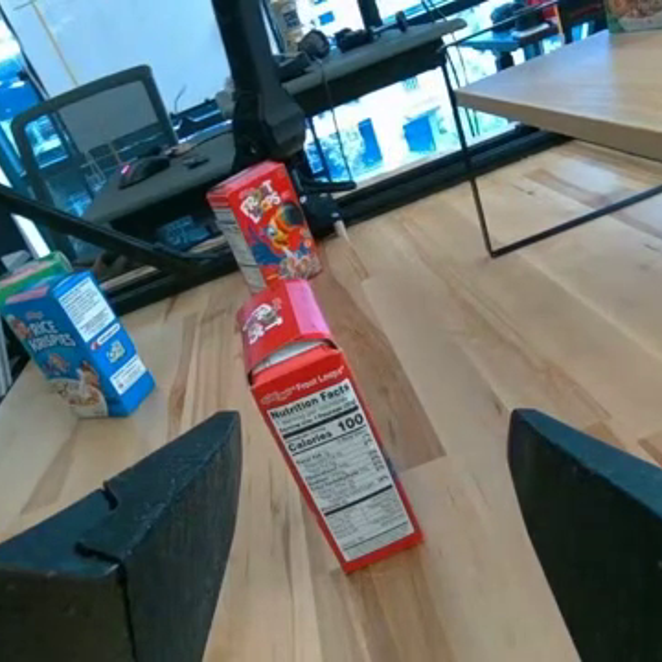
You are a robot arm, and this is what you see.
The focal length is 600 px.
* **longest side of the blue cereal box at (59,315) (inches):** 5
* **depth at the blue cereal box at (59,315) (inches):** 18
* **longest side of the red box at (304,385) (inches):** 5
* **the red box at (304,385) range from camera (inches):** 9
